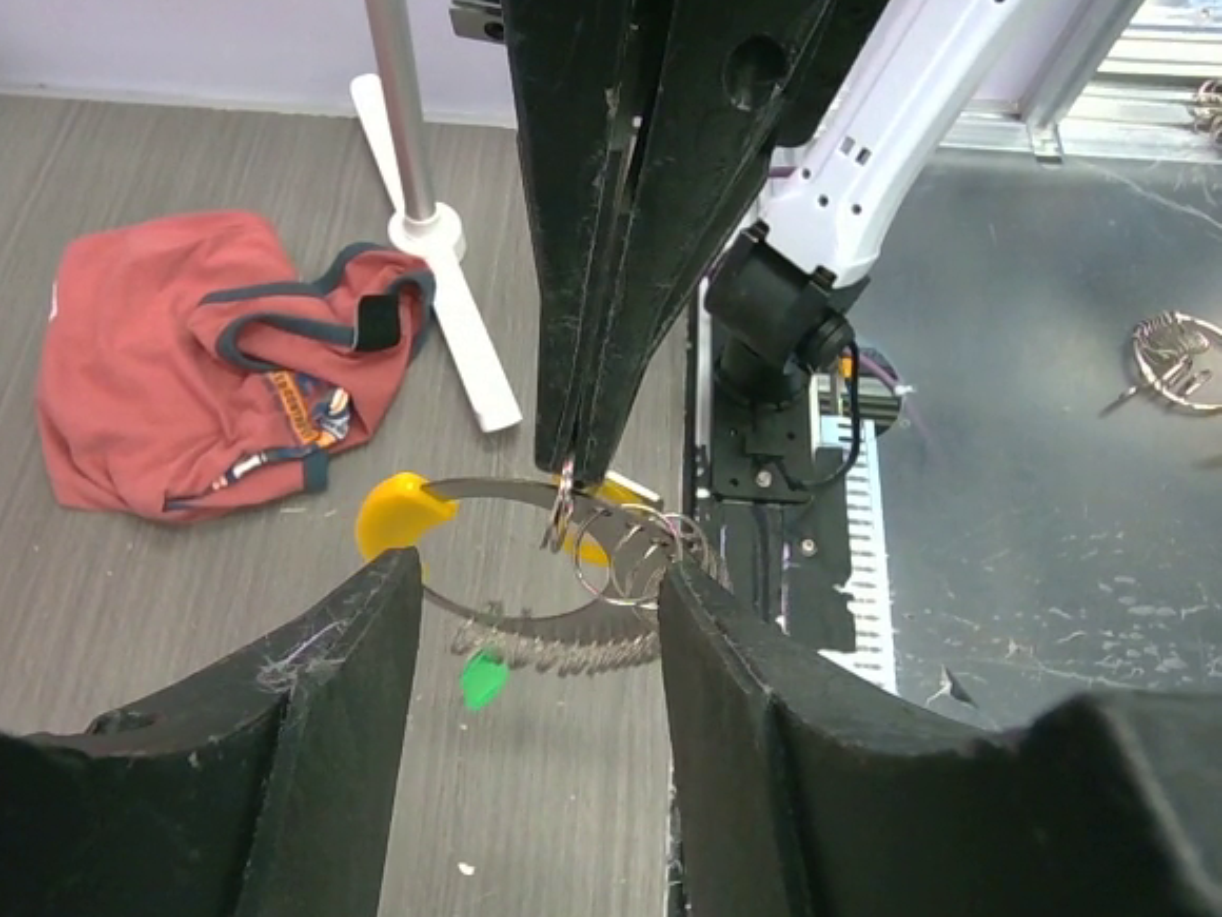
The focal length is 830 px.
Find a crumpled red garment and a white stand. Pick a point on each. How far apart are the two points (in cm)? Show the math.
Crumpled red garment: at (190, 397), depth ≈ 56.6 cm
White stand: at (432, 232), depth ≈ 62.8 cm
Gap across the image ≈ 20.5 cm
Depth gap = 62.8 − 56.6 = 6.2 cm
Straight-line distance = √(gap across the image² + depth gap²) = √(20.5² + 6.2²) = 21.4 cm
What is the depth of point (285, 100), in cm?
74.4
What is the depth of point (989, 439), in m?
0.585
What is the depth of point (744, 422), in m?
0.581
